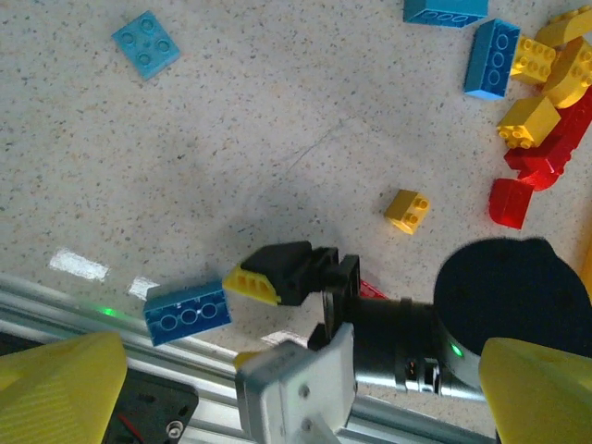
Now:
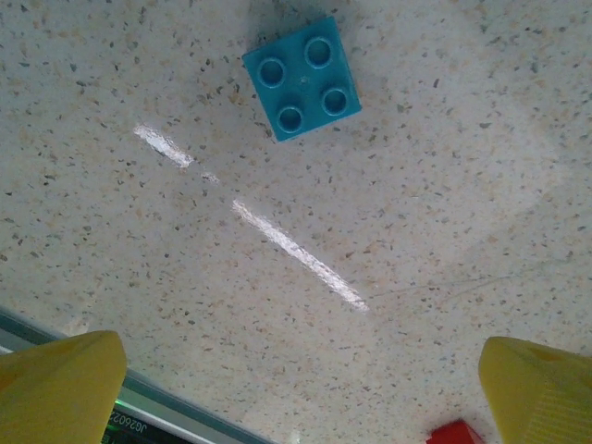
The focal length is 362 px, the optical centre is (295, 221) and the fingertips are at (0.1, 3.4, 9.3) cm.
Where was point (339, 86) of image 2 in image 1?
[162, 38]
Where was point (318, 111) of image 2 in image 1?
[158, 54]
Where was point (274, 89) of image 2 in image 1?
[132, 47]
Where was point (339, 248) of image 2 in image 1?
[206, 149]
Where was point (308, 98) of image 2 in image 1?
[150, 48]
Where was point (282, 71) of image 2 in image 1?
[133, 37]
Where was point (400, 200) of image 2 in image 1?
[228, 109]
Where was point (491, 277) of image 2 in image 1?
[306, 148]
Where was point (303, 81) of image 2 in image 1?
[145, 40]
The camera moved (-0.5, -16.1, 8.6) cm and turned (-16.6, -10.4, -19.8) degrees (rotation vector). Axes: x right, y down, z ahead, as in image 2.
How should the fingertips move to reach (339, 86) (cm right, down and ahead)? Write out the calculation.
Same point in image 1: (162, 38)
Lens distortion: small
Corrected for the turn = (162, 38) rotated by (16.6, 10.4, 19.8) degrees = (312, -142)
Disparity in y = -142 − 86 = -228 px
Pixels from centre = -142 − 221 = -363 px
Depth = (focal length × move down − pixels from centre × move ahead) / disparity = (362 × (-16.1) − (-363) × 8.6) / (-228) = (-5828.2 − (-3121.8)) / (-228) = -2706.4 / (-228) = 11.9 cm
Right of the camera = (x − centre x) × depth / focal length = (339 − 295) × 11.9 / 362 = 1.4 cm
Down from the camera = (y − centre y) × depth / focal length = (86 − 221) × 11.9 / 362 = -4.4 cm
From the fingertips = (right, down, depth) − fingertips = (1.4, -4.4, 11.9) − (0.1, 3.4, 9.3) = (1.3, -7.8, 2.6) cm
Would the fingertips close on that exact spot? no
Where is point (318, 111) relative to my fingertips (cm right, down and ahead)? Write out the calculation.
Same point in image 1: (158, 54)
Lens distortion: small
Corrected for the turn = (158, 54) rotated by (16.6, 10.4, 19.8) degrees = (301, -120)
Disparity in y = -120 − 111 = -231 px
Pixels from centre = -120 − 221 = -341 px
Depth = (focal length × move down − pixels from centre × move ahead) / disparity = (362 × (-16.1) − (-341) × 8.6) / (-231) = (-5828.2 − (-2932.6)) / (-231) = -2895.6 / (-231) = 12.5 cm
Right of the camera = (x − centre x) × depth / focal length = (318 − 295) × 12.5 / 362 = 0.8 cm
Down from the camera = (y − centre y) × depth / focal length = (111 − 221) × 12.5 / 362 = -3.8 cm
From the fingertips = (right, down, depth) − fingertips = (0.8, -3.8, 12.5) − (0.1, 3.4, 9.3) = (0.7, -7.2, 3.2) cm
Would the fingertips close on that exact spot? no
